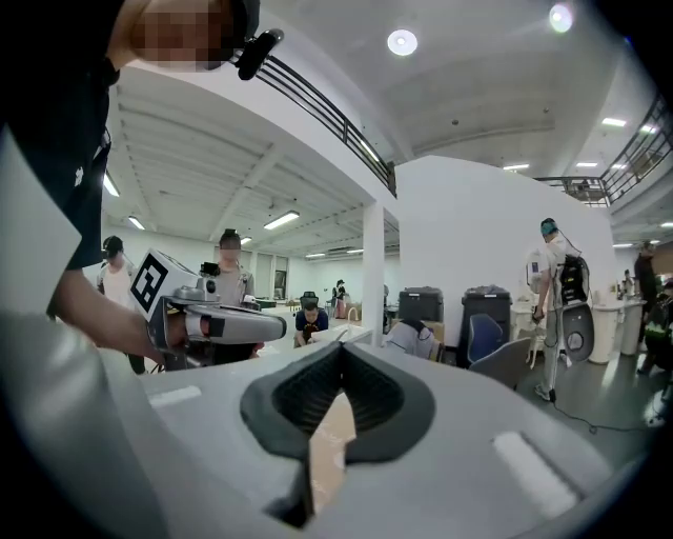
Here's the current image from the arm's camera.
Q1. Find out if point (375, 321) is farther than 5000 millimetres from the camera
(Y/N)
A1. N.

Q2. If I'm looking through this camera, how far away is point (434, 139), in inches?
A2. Point (434, 139) sits about 159.8 inches away.

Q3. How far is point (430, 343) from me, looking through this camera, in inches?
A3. About 46.6 inches from the camera.

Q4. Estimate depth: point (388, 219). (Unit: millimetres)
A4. It's about 2760 millimetres away.

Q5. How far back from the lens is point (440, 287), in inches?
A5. It's 91.2 inches away.

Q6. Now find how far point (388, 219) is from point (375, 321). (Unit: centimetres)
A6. roughly 180.5 centimetres

